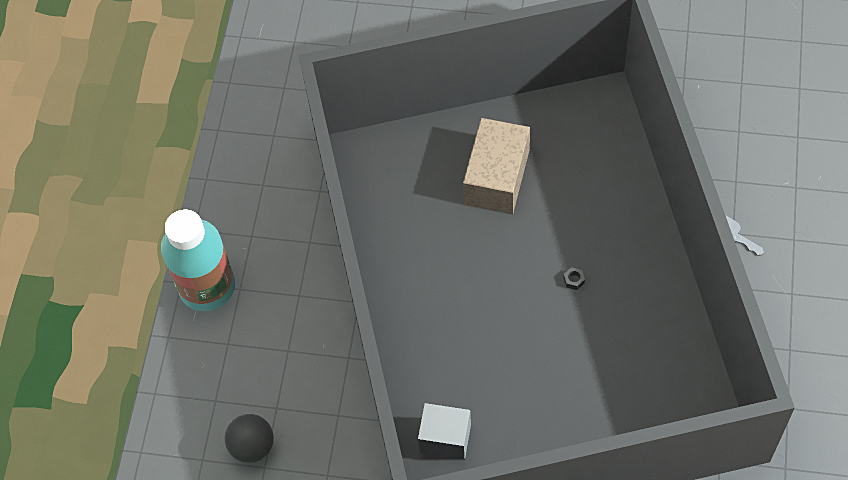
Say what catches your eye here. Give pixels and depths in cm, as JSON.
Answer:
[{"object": "box", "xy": [496, 166], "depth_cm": 132.3}, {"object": "nut", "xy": [576, 273], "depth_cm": 131.1}]

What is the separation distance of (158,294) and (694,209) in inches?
46.46

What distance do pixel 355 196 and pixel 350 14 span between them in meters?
0.20

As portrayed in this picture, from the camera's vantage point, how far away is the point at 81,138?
239.3cm

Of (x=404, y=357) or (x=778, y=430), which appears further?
(x=404, y=357)

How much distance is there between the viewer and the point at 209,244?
1251 millimetres

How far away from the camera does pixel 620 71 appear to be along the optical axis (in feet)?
4.62

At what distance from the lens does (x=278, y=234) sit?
135.2 cm

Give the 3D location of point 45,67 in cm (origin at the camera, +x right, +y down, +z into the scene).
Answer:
(-60.8, -27.7, 245.9)

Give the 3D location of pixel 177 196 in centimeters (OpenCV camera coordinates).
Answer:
(-37.6, -6.6, 233.6)

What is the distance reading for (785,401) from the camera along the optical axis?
1.13m

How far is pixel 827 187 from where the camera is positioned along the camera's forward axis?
134.7cm

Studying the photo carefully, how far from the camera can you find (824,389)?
1260mm

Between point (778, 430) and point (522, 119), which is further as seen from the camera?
point (522, 119)

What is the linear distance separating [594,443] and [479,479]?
89 millimetres

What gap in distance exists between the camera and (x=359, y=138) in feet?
4.56

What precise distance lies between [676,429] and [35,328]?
4.431ft

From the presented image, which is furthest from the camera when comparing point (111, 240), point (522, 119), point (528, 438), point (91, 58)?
point (91, 58)
